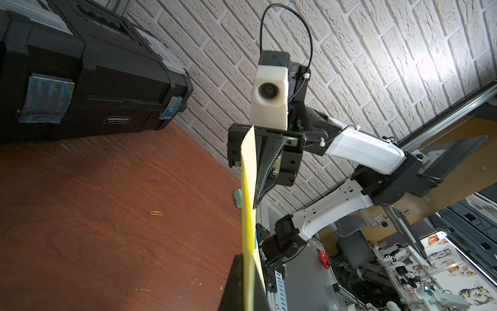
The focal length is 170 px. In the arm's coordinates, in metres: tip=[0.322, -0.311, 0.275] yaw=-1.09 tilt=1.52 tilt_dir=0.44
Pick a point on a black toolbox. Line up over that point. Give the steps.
Black toolbox: at (90, 79)
Where the gripper would land: below the image
Offset right in the image ≈ -0.208 m
Offset up in the image ≈ 0.224 m
Image right, in the arm's axes = (cos(yaw), sin(yaw)) = (cos(-1.09), sin(-1.09)) = (0.462, -0.887)
Image up, in the arm's axes = (-sin(yaw), cos(yaw)) = (0.887, 0.462)
Move = offset right * image right + offset up * image up = -0.208 * (0.462, -0.887) + 0.224 * (0.887, 0.462) = (0.103, 0.288) m
Goal = tip + move = (0.322, -0.311) + (0.103, 0.288) = (0.425, -0.023) m
Length of the move = sqrt(0.103^2 + 0.288^2) = 0.306 m
Lined up already (within 0.02 m)? 0.306 >= 0.02, so no
